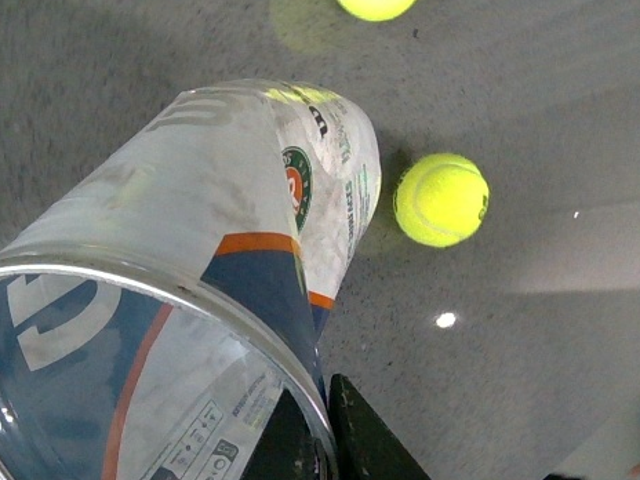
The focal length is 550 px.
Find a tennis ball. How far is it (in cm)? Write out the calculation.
Pixel: (442, 199)
Edges: (420, 241), (462, 157)
Size in the image = √((462 - 420)² + (241 - 157)²) = 94 px
Actual size ≈ 6.4 cm
Distance from the camera = focal length × actual size / size in the image = 550 × 6.4 / 94 = 37.4 cm
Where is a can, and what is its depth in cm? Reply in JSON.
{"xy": [146, 268], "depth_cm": 8.1}
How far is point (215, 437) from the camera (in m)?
0.14
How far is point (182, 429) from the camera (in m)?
0.14
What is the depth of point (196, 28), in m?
0.31
